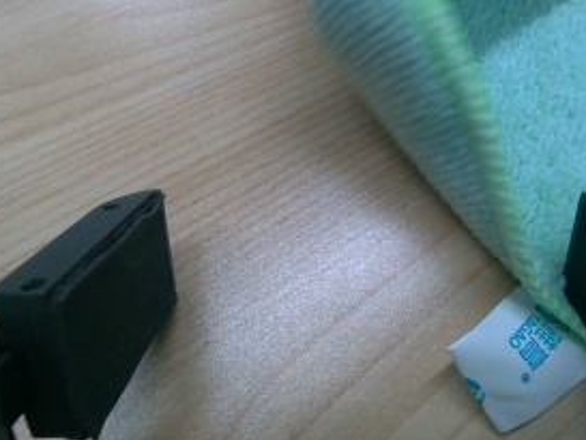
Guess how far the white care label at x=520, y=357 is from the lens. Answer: ~9.2cm.
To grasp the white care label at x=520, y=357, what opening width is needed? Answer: ~2.1cm.
